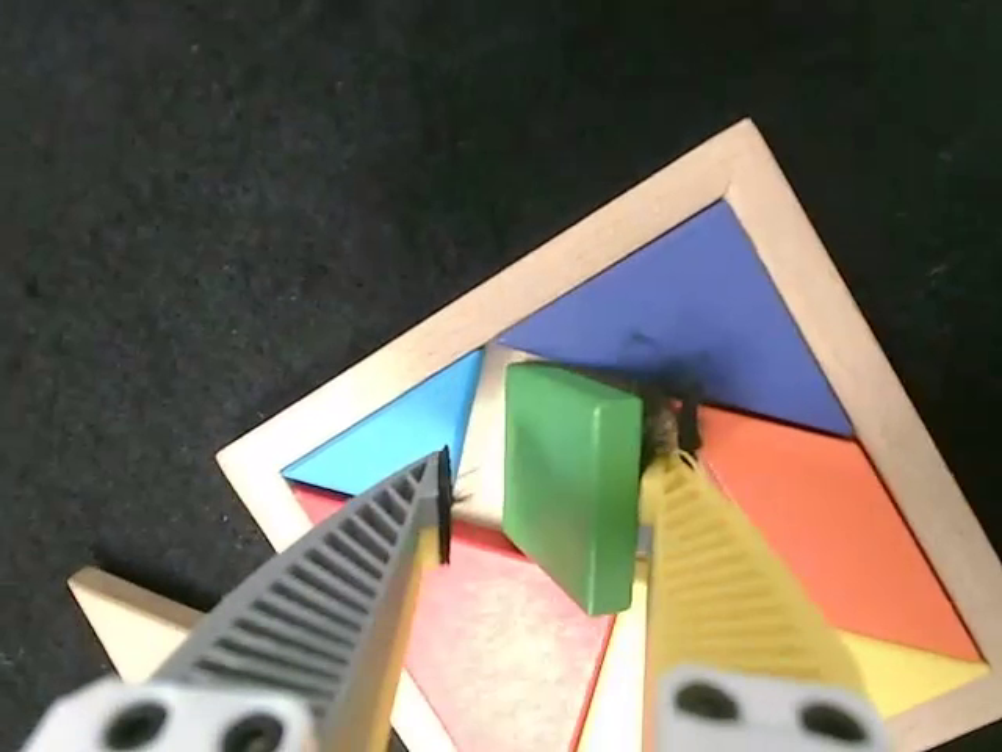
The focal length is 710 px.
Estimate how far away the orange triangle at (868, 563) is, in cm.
13.6
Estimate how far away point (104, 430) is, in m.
0.15
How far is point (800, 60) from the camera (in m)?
0.12
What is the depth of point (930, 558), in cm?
13.3
